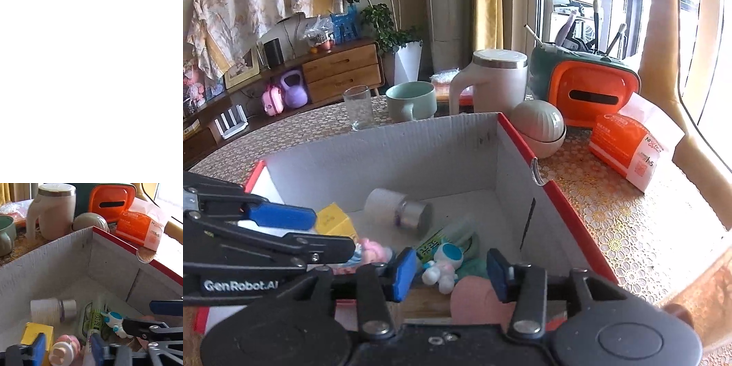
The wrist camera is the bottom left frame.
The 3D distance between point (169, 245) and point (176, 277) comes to 33 cm.
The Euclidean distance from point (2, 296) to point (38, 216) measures 22 cm.
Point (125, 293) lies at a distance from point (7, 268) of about 20 cm.
